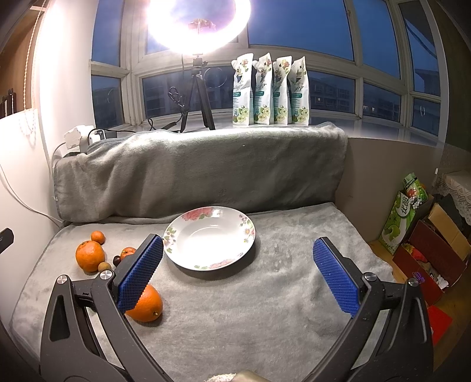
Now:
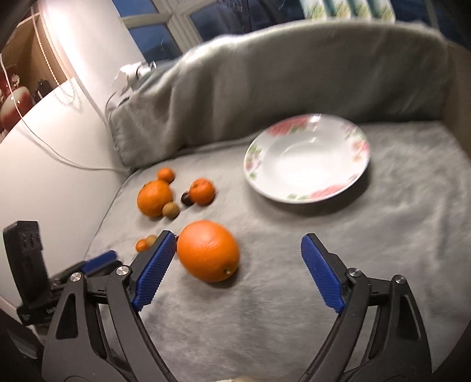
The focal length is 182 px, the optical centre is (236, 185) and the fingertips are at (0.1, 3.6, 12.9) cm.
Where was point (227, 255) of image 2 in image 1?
[155, 301]
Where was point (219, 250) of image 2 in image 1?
[150, 298]
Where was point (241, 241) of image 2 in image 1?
[162, 296]
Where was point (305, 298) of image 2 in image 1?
[212, 330]
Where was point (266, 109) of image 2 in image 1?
[183, 198]
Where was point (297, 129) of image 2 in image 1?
[204, 216]
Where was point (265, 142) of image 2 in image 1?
[179, 225]
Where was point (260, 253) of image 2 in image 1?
[176, 304]
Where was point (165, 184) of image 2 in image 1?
[99, 246]
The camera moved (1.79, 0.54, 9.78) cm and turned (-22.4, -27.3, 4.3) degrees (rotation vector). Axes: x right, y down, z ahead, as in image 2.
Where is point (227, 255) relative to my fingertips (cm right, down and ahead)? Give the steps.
Match in image 1: (155, 301)
Lens distortion: too large to triangulate
Depth ≈ 16.1 cm
Right of the camera ≈ -0.9 cm
Down from the camera ≈ 6.5 cm
From the fingertips = (right, down, depth) - fingertips = (-0.9, 6.5, 16.1) - (0.1, 3.6, 12.9) = (-1.0, 2.9, 3.2) cm
Between the fingers? no
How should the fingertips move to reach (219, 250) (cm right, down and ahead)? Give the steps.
Match in image 1: (150, 298)
Lens distortion: too large to triangulate
Depth ≈ 16.0 cm
Right of the camera ≈ -1.6 cm
Down from the camera ≈ 6.0 cm
From the fingertips = (right, down, depth) - fingertips = (-1.6, 6.0, 16.0) - (0.1, 3.6, 12.9) = (-1.7, 2.4, 3.1) cm
Between the fingers? no
